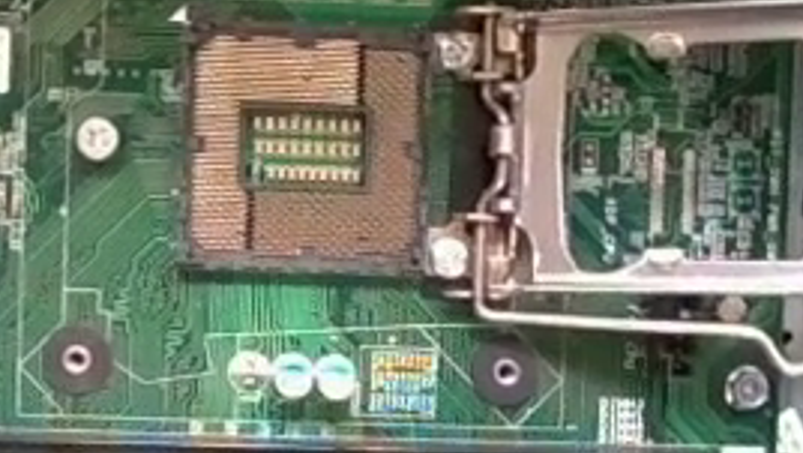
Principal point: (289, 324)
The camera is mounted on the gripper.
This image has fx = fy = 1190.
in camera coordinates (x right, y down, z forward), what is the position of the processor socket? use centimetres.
[0.2, -2.7, 20.5]

